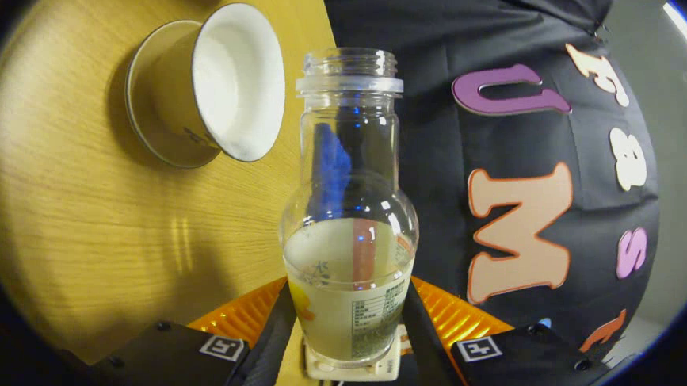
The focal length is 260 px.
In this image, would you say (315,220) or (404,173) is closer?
(315,220)

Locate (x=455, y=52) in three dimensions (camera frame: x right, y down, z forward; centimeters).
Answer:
(33.2, -46.9, 59.0)

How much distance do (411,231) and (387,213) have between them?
0.050 ft

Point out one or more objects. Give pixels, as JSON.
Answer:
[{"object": "clear glass water bottle", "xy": [349, 212]}, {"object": "white ceramic teacup", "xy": [207, 87]}]

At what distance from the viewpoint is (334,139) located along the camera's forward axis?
8.7cm

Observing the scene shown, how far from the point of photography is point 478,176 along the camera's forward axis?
0.543 metres

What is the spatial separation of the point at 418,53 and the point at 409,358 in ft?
3.158

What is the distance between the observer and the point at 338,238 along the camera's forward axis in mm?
88

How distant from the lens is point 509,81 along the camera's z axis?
536mm

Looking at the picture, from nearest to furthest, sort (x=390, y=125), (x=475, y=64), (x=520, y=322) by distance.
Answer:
(x=390, y=125)
(x=520, y=322)
(x=475, y=64)

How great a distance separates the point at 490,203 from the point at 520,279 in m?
0.242

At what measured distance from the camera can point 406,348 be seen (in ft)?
1.225

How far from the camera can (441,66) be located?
23.49 inches

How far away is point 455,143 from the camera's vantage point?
1.868 ft

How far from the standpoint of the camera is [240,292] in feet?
0.697

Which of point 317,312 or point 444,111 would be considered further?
point 444,111

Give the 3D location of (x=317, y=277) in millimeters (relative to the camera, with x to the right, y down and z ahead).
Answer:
(-10, 36, 90)

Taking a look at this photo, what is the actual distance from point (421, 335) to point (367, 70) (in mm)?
123
